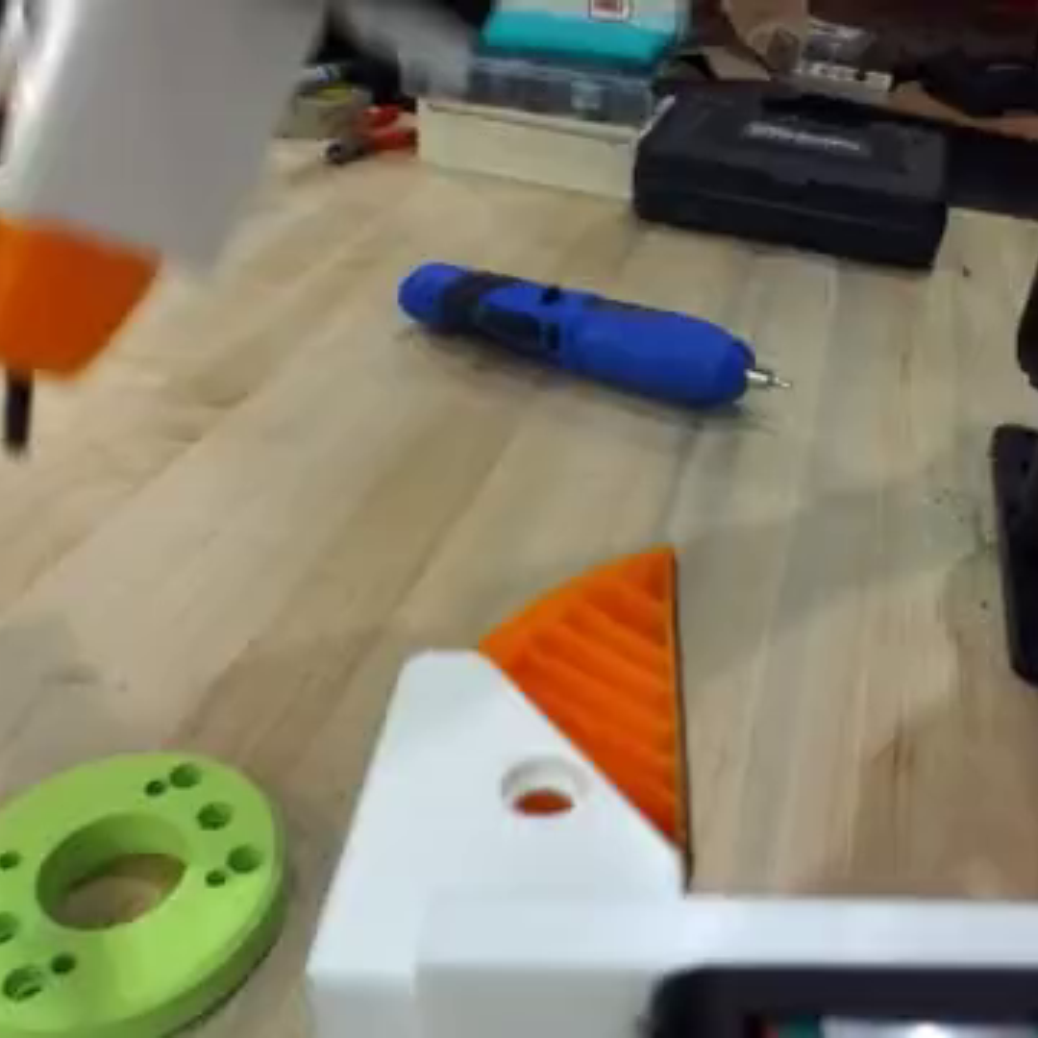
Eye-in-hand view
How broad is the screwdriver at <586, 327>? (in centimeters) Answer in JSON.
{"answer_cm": 4.6}
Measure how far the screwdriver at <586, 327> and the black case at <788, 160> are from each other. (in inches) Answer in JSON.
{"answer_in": 12.1}
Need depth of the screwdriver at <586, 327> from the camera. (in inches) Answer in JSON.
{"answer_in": 22.1}
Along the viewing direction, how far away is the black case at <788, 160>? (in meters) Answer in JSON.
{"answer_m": 0.785}
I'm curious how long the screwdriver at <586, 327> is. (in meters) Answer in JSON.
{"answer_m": 0.217}
